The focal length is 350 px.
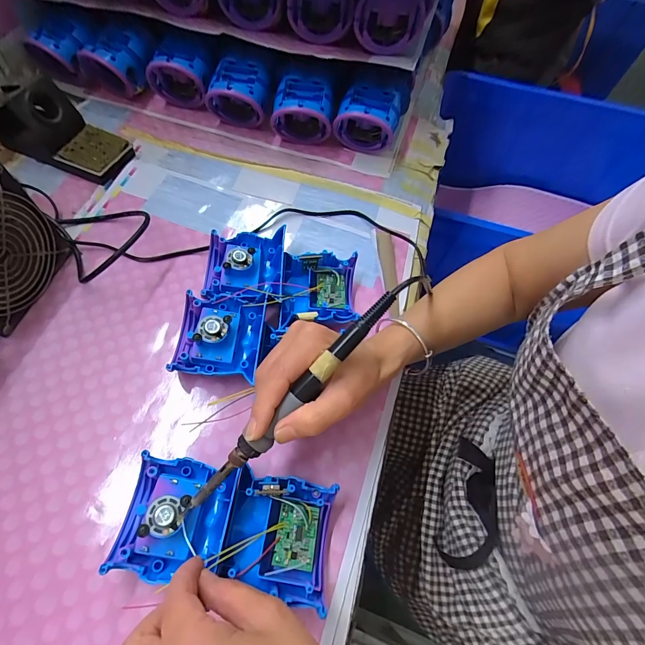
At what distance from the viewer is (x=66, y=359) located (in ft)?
1.065

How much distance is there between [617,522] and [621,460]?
0.112ft

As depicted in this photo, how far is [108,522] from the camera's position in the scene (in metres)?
0.262

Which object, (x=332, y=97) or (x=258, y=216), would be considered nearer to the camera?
(x=258, y=216)

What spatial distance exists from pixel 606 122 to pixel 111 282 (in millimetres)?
1153

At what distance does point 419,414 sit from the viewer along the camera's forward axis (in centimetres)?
49.6

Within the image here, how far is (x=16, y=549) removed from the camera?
247 mm

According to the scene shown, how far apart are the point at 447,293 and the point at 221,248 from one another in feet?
0.785

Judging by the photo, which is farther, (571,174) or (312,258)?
(571,174)

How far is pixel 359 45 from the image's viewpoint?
18.45 inches

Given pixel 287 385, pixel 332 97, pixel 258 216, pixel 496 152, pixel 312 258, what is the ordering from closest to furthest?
pixel 287 385 → pixel 312 258 → pixel 258 216 → pixel 332 97 → pixel 496 152

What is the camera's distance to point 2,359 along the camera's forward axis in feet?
1.042

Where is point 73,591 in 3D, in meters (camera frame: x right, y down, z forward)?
(-0.188, 0.203, 0.239)

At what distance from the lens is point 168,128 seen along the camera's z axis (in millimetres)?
504

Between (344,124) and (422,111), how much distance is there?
7.53 inches

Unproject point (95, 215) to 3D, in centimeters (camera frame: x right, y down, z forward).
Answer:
(-27.6, -12.9, 41.0)

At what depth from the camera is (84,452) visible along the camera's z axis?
28.6cm

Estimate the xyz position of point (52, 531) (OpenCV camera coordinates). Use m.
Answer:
(-0.216, 0.167, 0.255)

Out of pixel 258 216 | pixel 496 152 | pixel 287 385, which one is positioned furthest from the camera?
pixel 496 152

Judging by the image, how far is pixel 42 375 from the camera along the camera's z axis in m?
0.315

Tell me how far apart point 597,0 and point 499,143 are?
419 millimetres

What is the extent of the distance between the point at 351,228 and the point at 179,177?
235 millimetres
